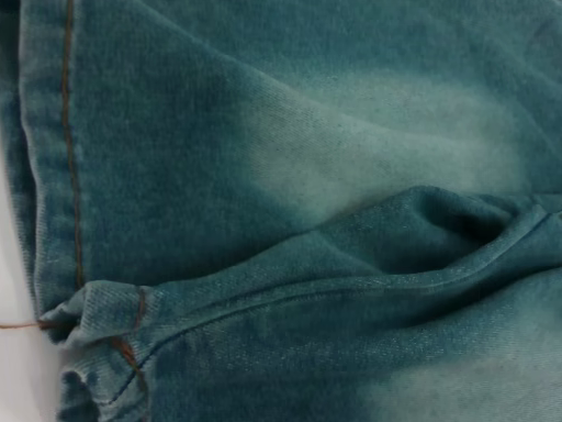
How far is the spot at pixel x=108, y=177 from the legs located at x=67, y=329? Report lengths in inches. 2 in
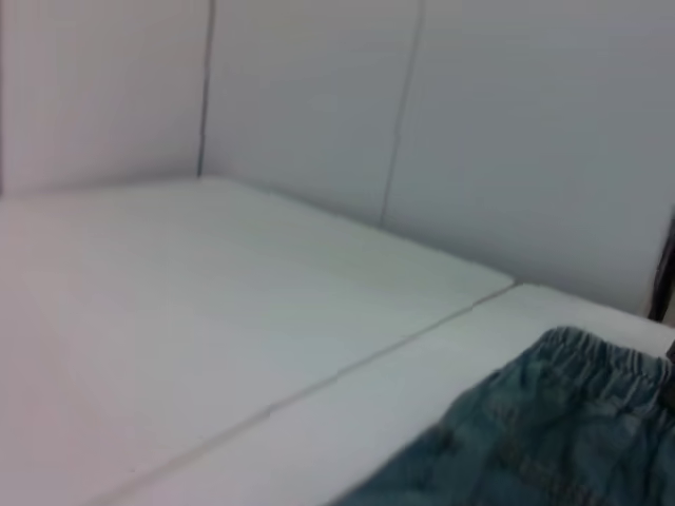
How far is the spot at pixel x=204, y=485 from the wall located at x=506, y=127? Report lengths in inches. 25 in
